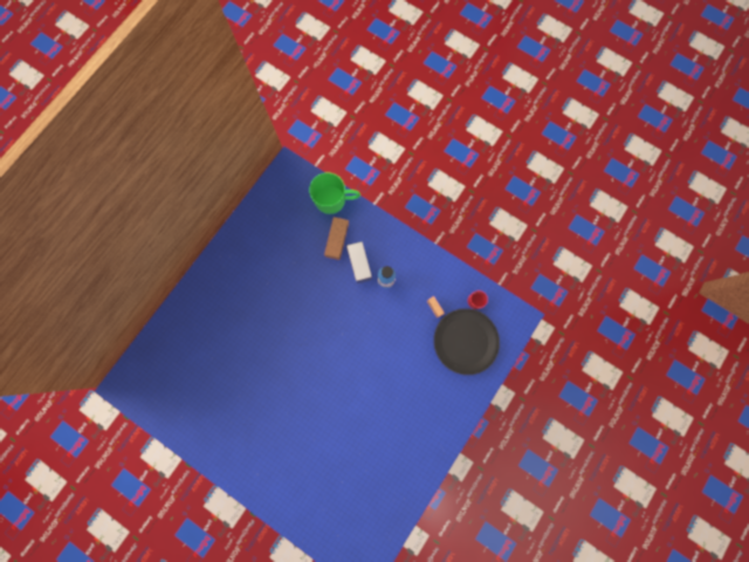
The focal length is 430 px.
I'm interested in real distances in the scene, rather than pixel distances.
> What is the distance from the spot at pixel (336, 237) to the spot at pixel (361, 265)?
11.3 cm
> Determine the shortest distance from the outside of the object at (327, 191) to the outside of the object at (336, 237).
1.8 cm
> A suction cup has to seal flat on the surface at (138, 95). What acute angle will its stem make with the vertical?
90°
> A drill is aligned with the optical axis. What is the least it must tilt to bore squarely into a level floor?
10°
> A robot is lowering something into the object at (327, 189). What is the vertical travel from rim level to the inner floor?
7.6 cm
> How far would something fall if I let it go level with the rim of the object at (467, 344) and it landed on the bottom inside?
2.0 cm
